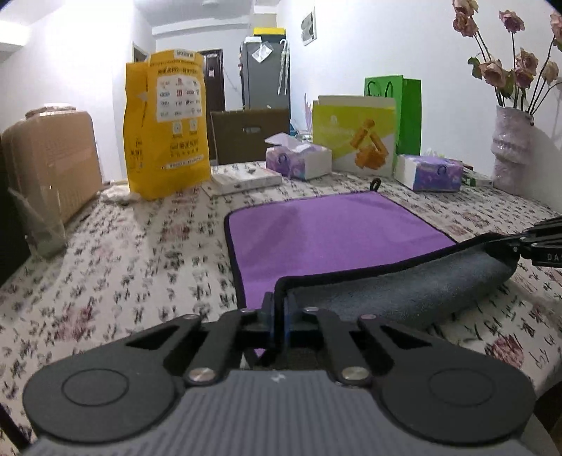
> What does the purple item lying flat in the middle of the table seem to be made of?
Fabric
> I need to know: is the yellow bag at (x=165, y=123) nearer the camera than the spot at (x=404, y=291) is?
No.
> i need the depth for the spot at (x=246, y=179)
20.5 in.
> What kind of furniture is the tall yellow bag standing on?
A table
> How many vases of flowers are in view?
One
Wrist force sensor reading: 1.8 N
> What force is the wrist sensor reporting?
1.8 N
